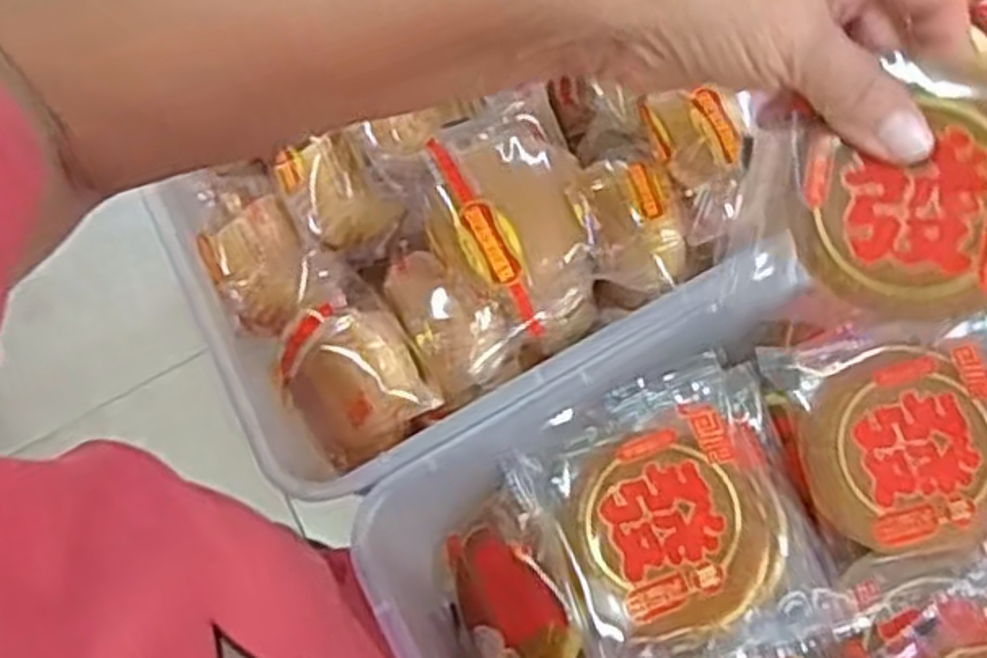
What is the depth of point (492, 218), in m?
0.378
